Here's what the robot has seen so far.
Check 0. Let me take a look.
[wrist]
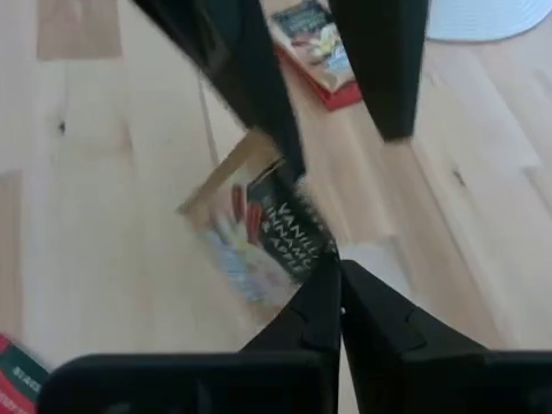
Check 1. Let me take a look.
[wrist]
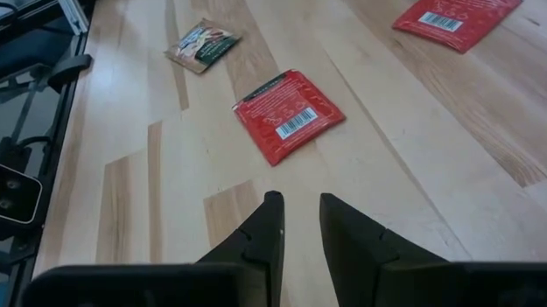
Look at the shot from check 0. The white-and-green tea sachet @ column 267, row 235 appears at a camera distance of 116 millimeters.
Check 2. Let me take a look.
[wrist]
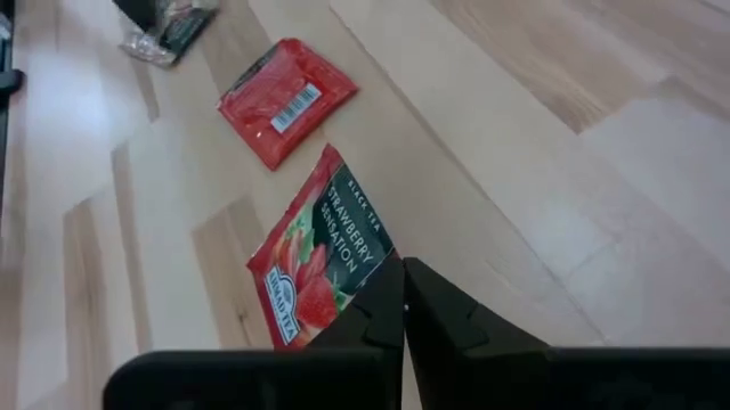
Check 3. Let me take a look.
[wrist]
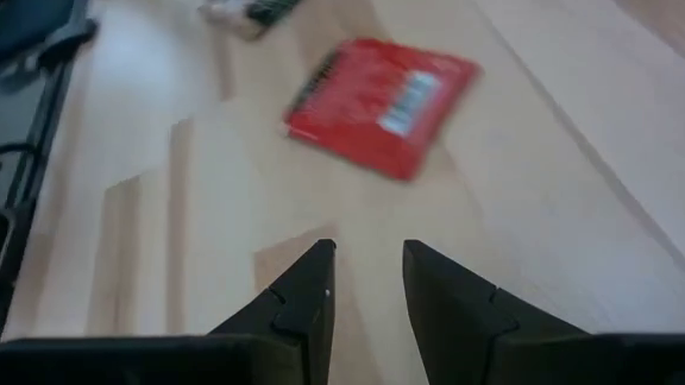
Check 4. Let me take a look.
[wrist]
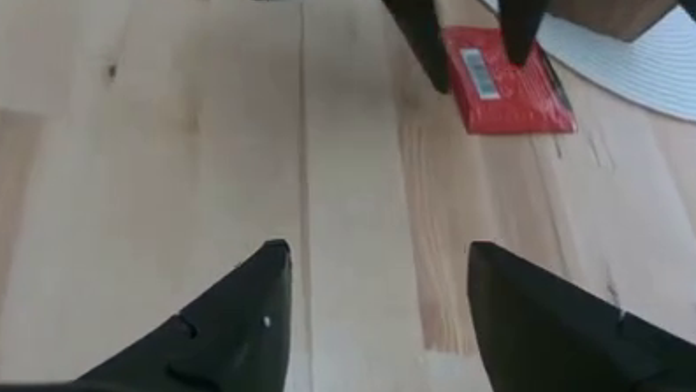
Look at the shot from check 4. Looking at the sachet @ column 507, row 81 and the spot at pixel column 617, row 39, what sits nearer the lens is the sachet @ column 507, row 81.
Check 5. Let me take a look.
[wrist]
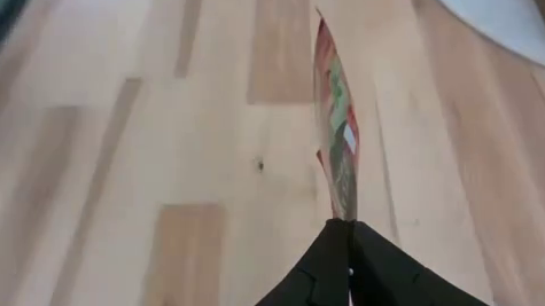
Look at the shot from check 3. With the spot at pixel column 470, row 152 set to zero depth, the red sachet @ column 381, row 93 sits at 23 millimeters.
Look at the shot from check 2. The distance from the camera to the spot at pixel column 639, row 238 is 128 millimeters.
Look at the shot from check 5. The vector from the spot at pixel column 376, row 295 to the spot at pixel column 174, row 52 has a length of 259 millimeters.
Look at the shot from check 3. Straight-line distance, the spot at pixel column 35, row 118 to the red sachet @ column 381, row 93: 274 millimeters.
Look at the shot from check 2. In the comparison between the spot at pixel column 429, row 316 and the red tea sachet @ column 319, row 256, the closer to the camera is the spot at pixel column 429, row 316.
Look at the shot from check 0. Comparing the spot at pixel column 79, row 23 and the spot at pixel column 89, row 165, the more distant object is the spot at pixel column 79, row 23.
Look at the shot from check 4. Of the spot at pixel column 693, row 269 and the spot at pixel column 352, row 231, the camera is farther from the spot at pixel column 693, row 269.
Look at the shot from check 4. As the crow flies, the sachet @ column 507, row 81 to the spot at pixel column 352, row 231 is 129 millimeters.
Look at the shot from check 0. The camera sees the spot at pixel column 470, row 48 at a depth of 291 millimeters.
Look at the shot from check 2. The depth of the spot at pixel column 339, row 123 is 193 millimeters.
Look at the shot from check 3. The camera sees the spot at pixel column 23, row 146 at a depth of 259 millimeters.
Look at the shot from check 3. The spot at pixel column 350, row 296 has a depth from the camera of 138 millimeters.
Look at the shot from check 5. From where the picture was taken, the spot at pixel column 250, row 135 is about 241 millimeters away.
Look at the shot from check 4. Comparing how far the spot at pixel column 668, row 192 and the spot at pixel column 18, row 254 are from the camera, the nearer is the spot at pixel column 18, row 254.
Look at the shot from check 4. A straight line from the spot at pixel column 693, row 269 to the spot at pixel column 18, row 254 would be 301 millimeters long.
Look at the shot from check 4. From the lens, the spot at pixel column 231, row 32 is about 240 millimeters away.
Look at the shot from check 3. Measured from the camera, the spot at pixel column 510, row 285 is 122 millimeters away.
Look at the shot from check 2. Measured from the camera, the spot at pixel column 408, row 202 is 162 millimeters away.
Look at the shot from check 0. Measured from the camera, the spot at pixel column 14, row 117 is 205 millimeters away.
